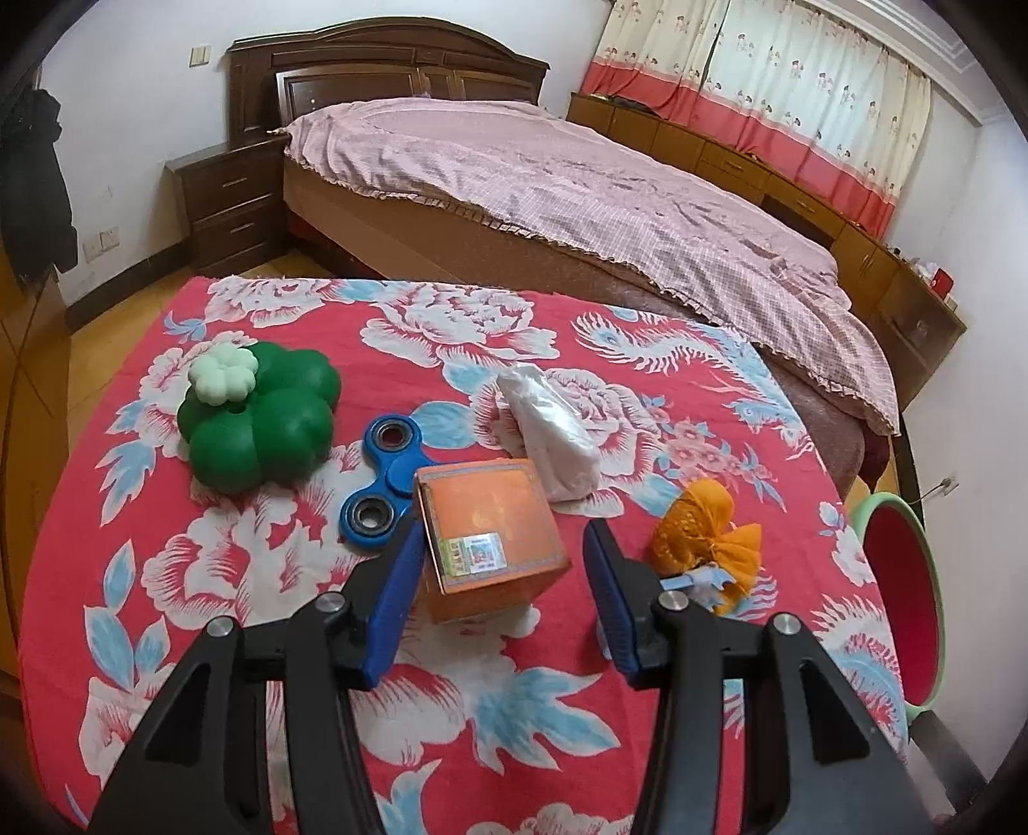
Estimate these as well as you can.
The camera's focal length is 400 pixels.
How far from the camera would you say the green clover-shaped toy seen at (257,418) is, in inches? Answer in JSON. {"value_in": 6.2}
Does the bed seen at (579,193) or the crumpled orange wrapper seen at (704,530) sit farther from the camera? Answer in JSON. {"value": "bed"}
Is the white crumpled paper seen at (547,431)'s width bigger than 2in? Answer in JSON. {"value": false}
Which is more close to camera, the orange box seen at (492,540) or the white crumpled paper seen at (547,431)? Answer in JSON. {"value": "orange box"}
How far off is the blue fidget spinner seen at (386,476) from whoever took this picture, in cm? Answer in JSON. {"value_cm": 17.2}
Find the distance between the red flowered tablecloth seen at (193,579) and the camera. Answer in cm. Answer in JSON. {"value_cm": 12.4}
